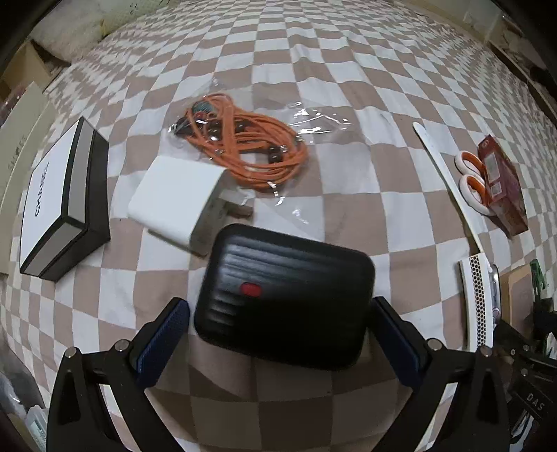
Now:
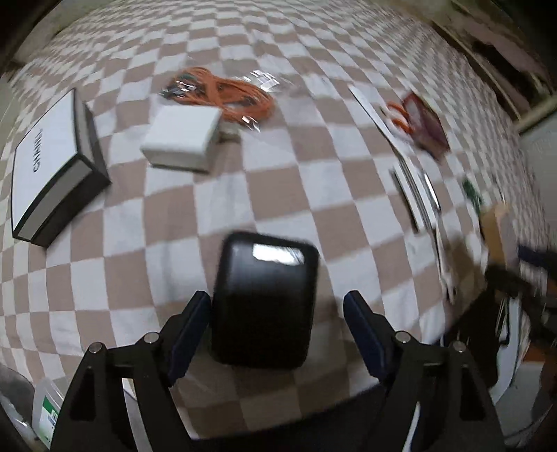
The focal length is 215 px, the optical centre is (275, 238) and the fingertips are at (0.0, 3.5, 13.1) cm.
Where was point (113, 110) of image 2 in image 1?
[124, 143]
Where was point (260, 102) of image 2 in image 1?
[287, 152]
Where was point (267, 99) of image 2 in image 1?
[297, 148]
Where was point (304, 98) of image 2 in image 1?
[355, 144]
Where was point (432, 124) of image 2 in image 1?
[510, 182]
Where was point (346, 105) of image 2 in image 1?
[411, 156]
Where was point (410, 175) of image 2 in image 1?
[479, 271]
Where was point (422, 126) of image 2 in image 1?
[501, 187]
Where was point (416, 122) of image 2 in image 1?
[494, 181]
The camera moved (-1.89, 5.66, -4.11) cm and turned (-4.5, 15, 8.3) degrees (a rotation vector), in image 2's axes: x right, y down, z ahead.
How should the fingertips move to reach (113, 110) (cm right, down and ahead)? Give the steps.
Match in image 1: (124, 143)
Lens distortion: too large to triangulate
Estimated depth ~ 14.0 cm
Right of the camera ~ -16.4 cm
Down from the camera ~ -13.0 cm
From the fingertips = (right, down, depth) - fingertips = (-16.4, -13.0, 14.0) - (0.0, 3.5, 13.1) = (-16.4, -16.5, 0.9) cm
Between the fingers? no
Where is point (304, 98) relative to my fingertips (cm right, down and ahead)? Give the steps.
Match in image 1: (355, 144)
Lens distortion: too large to triangulate
Estimated depth ~ 17.7 cm
Right of the camera ~ 2.9 cm
Down from the camera ~ -13.7 cm
From the fingertips = (right, down, depth) - fingertips = (2.9, -13.7, 17.7) - (0.0, 3.5, 13.1) = (2.9, -17.2, 4.6) cm
Between the fingers? no
